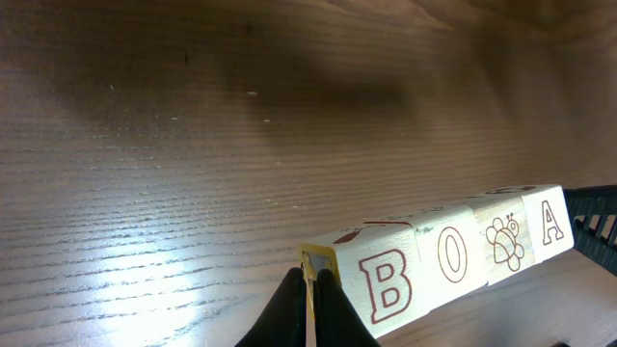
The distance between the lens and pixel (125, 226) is 161 millimetres.
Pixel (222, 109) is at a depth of 172 millimetres.
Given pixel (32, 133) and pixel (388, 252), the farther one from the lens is pixel (32, 133).
